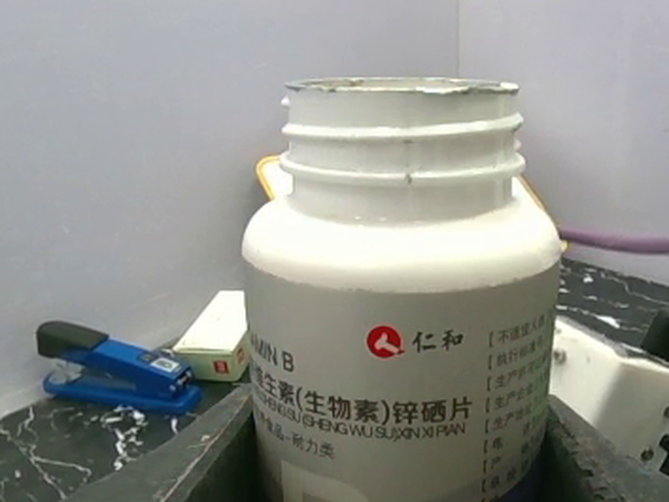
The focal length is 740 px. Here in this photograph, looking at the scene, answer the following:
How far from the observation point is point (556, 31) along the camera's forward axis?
843mm

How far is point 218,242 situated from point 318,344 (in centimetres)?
70.7

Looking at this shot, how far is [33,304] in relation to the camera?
680 millimetres

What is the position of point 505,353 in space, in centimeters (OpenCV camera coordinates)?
(2.4, 1.4, 10.2)

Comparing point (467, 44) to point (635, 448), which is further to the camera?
point (467, 44)

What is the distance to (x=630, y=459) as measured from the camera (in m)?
0.101

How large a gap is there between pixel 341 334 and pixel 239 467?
0.034 metres

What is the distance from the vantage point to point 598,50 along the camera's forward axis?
31.84 inches

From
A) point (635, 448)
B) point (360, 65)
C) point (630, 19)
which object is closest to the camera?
point (635, 448)

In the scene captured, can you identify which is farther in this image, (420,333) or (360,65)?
(360,65)

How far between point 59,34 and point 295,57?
0.246m

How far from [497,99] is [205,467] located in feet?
0.213

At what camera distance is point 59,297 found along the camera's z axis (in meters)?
0.695

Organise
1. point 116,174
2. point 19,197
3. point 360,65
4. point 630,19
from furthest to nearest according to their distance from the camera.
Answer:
1. point 360,65
2. point 630,19
3. point 116,174
4. point 19,197

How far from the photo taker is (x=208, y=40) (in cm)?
74.2

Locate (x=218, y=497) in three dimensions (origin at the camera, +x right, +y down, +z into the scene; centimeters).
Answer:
(-1.7, 3.6, 10.7)

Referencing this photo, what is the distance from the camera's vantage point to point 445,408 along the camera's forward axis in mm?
101

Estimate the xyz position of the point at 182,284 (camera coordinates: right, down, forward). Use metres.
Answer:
(-0.154, 0.035, 0.779)

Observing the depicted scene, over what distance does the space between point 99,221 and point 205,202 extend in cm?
11.2

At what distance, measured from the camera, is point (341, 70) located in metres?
0.854

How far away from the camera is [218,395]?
63.6cm

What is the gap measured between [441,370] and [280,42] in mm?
736

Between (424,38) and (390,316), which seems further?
(424,38)
